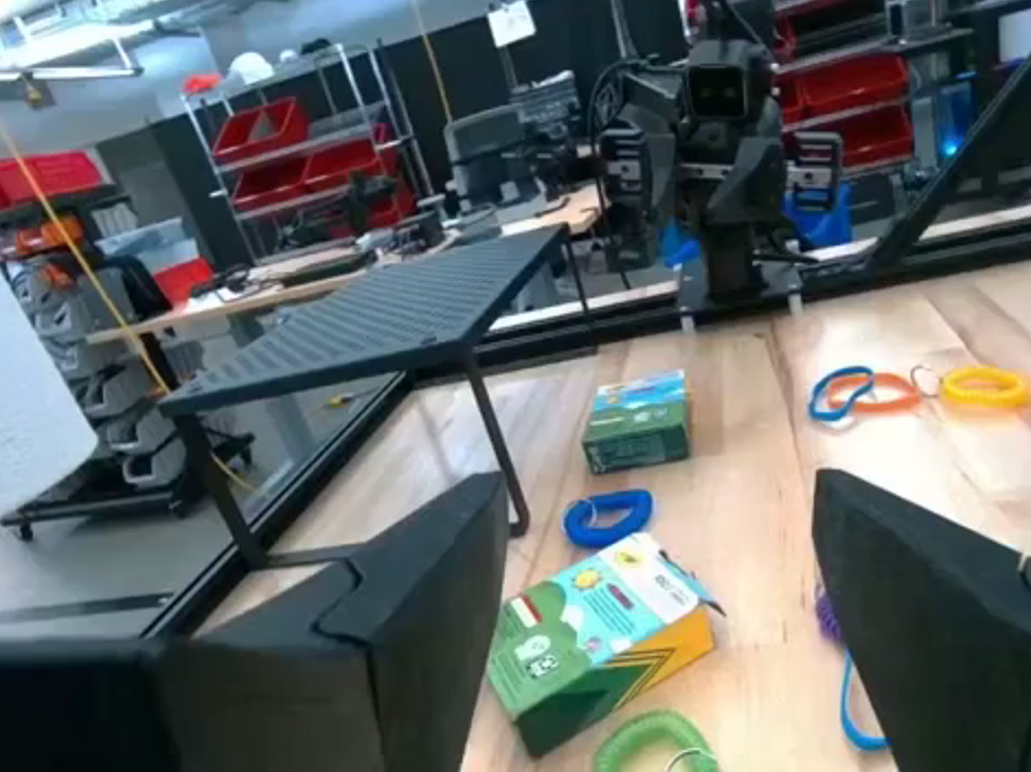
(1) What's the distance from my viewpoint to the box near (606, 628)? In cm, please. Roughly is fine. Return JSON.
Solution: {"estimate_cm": 32}
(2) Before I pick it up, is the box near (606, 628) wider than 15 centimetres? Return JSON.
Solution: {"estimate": false}
